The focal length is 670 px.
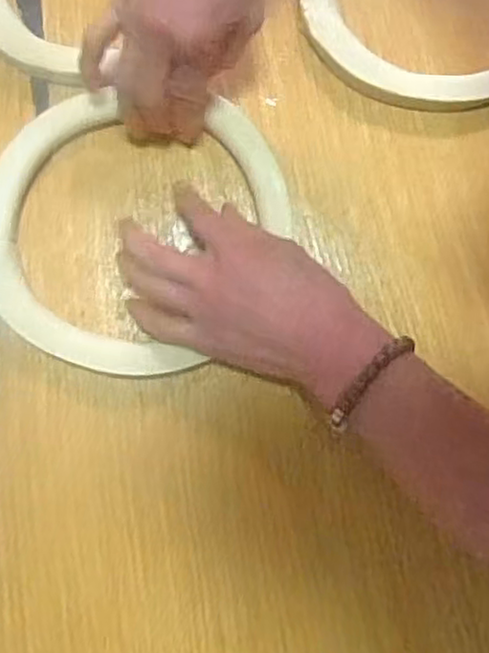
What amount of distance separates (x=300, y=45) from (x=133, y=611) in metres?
0.379

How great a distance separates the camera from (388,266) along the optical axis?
1.452 feet

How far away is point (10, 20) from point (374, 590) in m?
0.432

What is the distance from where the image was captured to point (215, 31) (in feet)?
1.202

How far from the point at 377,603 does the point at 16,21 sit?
0.435 m

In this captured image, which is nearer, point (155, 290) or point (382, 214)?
point (155, 290)

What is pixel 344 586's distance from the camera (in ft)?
1.434

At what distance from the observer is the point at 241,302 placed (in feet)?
1.270

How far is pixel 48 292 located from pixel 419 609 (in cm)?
29.3

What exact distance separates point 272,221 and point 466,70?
0.587ft

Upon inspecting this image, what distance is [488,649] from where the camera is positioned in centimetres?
43.1

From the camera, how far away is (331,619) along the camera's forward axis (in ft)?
1.432

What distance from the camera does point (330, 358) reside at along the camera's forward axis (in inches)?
14.41

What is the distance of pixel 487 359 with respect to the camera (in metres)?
0.435

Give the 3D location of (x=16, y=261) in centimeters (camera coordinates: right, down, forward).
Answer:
(-14.7, -4.2, 42.5)

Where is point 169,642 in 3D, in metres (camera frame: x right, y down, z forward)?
(-0.045, 0.181, 0.427)

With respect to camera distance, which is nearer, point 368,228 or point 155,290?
point 155,290

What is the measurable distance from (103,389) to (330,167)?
0.680ft

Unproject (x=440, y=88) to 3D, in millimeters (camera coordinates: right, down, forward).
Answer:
(131, -160, 440)

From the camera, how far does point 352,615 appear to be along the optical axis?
1.433 feet
